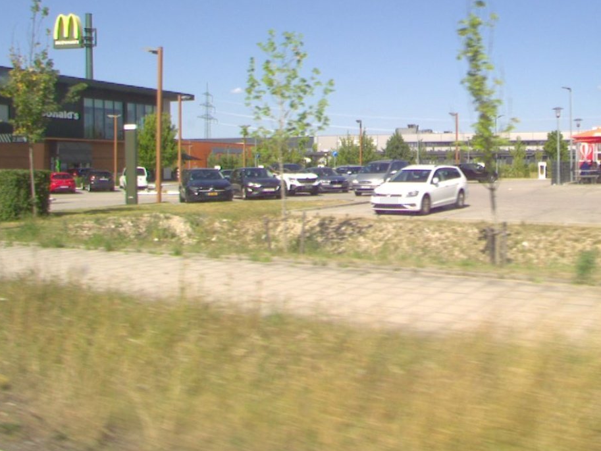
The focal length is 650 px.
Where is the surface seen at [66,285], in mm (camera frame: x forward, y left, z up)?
(8156, 2675, -651)

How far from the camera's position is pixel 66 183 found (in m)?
47.8

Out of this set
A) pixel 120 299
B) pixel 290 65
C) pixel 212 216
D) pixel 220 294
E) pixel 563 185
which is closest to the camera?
pixel 120 299

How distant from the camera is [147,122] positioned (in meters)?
42.0

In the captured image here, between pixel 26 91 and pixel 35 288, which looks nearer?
pixel 35 288

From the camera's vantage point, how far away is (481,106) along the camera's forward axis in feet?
38.0

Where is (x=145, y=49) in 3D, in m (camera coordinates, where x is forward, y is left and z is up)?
(26.89, 6.13, 6.86)

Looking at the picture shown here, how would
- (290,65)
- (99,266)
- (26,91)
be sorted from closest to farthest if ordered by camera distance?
(99,266), (290,65), (26,91)

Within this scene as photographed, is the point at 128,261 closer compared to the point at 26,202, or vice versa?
the point at 128,261

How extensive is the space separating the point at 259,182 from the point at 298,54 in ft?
49.0

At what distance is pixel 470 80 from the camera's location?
11.9 m

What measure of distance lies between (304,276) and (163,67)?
20.0 m

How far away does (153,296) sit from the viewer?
800 centimetres

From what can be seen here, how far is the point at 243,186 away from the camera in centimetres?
3011

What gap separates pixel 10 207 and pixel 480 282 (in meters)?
16.1

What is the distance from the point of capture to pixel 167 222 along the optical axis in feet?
63.2

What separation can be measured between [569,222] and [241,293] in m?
11.4

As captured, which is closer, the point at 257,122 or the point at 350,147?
the point at 257,122

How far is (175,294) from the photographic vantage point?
23.3ft

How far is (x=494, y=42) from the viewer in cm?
1183

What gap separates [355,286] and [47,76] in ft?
48.1

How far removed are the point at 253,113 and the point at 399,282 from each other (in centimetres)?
823

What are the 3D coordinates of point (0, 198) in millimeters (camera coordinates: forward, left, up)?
(20263, 8518, 817)
